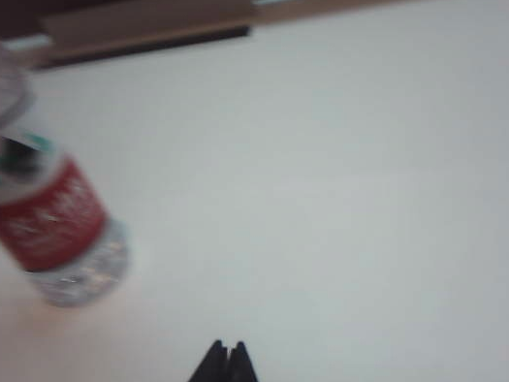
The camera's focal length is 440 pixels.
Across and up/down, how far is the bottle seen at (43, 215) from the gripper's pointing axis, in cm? Left: 12.1 cm / down: 6.0 cm
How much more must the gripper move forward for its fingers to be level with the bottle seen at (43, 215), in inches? 5.4 in
